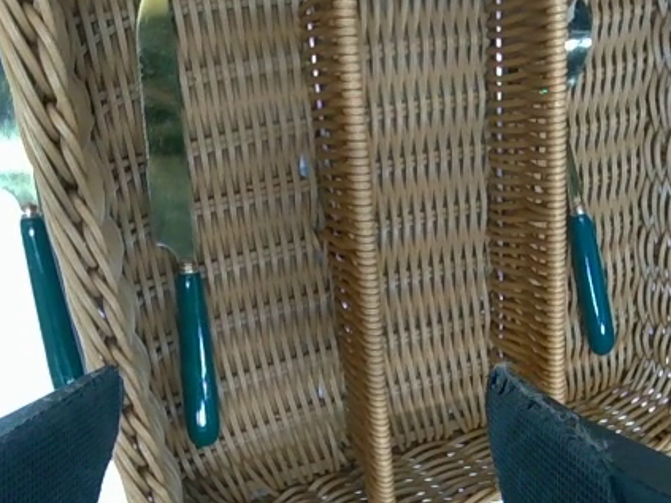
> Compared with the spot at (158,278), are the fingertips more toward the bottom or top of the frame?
bottom
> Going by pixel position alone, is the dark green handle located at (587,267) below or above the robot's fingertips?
above
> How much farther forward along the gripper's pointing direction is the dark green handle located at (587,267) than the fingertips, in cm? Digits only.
13.7
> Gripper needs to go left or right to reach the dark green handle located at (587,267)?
right
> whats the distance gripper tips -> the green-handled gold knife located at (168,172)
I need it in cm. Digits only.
13.3
